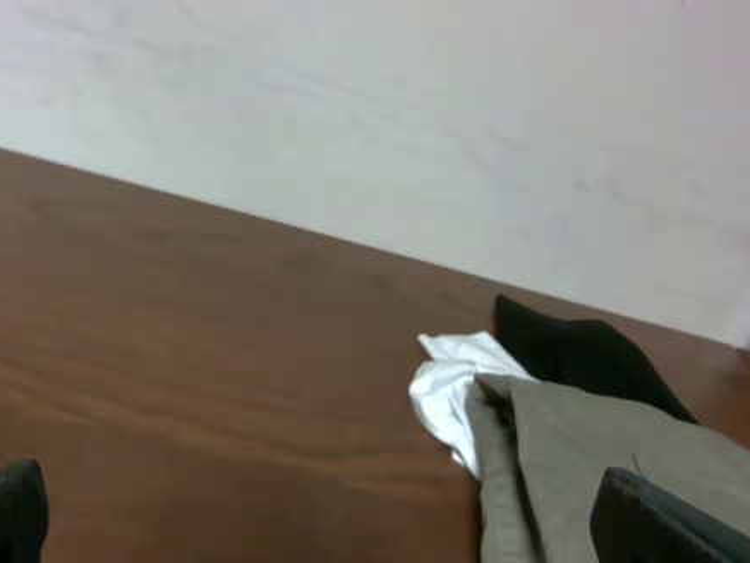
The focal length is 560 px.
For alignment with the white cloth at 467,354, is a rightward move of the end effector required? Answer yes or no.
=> yes
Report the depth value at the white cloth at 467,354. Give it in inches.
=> 18.4 in
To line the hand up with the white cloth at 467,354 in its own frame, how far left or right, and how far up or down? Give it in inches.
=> right by 4.8 in, then down by 6.3 in
